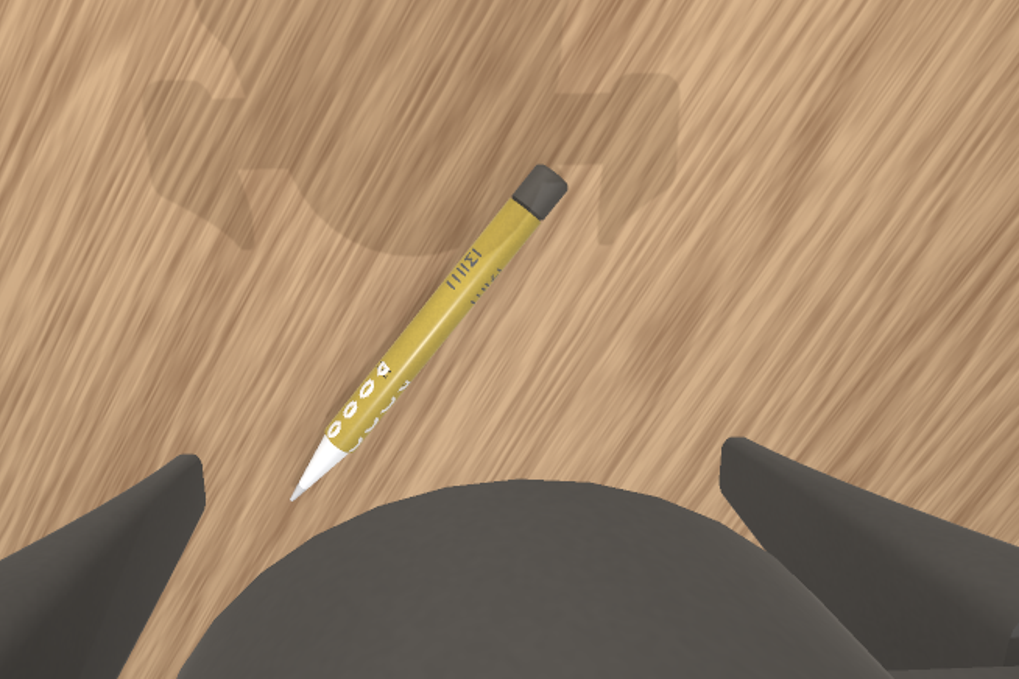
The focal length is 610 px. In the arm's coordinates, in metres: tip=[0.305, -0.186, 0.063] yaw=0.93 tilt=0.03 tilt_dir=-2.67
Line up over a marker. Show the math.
Marker: pixel (437, 320)
Where the gripper would land: (450, 342)
Error right in the picture ≈ -0.004 m
Error up in the picture ≈ 0.010 m
Picture right, in the arm's axes = (cos(yaw), sin(yaw)) = (cos(0.93), sin(0.93)) = (0.598, 0.802)
Picture up, in the arm's axes = (-sin(yaw), cos(yaw)) = (-0.802, 0.598)
Move = error right * picture right + error up * picture up = -0.004 * (0.598, 0.802) + 0.010 * (-0.802, 0.598) = (-0.010, 0.003) m
New position = tip + move = (0.305, -0.186) + (-0.010, 0.003) = (0.295, -0.183) m
Length of the move = sqrt((-0.010)^2 + 0.003^2) = 0.010 m
Lined up already (within 0.02 m)? 0.010 < 0.02, so yes
